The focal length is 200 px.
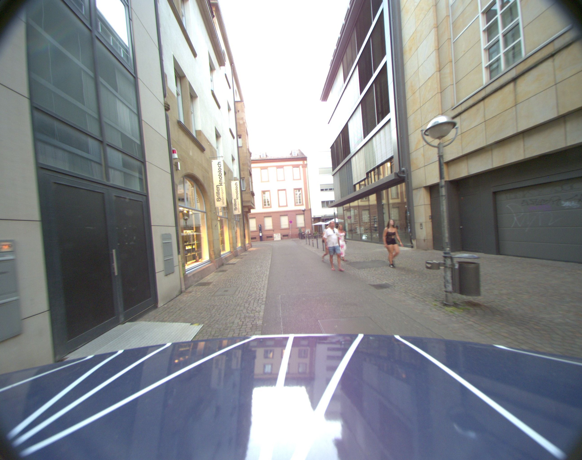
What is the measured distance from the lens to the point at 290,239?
3192 centimetres

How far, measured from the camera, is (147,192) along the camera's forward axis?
438 centimetres

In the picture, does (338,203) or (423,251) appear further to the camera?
(338,203)

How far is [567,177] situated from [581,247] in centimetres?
188

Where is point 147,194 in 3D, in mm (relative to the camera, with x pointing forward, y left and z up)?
(4334, 3065, 807)

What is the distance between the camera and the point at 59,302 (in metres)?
2.49

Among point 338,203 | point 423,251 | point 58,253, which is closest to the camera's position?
point 58,253

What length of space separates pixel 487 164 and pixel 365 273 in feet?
18.5

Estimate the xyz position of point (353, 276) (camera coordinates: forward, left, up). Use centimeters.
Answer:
(709, -212, -153)

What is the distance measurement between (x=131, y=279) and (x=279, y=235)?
30.6 meters

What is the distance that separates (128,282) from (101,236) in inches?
38.8

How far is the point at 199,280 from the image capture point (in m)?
7.01

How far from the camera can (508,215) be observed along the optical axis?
7017 mm

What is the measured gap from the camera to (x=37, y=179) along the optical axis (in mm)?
2376

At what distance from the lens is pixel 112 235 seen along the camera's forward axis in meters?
3.39

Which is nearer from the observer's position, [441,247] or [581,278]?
[581,278]

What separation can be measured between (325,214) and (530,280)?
1197 inches

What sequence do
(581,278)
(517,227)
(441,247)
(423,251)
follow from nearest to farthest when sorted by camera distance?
(581,278)
(517,227)
(441,247)
(423,251)

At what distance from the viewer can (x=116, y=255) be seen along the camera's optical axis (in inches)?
136

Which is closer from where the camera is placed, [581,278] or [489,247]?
[581,278]

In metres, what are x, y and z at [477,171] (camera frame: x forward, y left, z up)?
(7.42, -6.73, 2.21)

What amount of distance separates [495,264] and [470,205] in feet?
9.00

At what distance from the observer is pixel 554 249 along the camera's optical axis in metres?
5.93
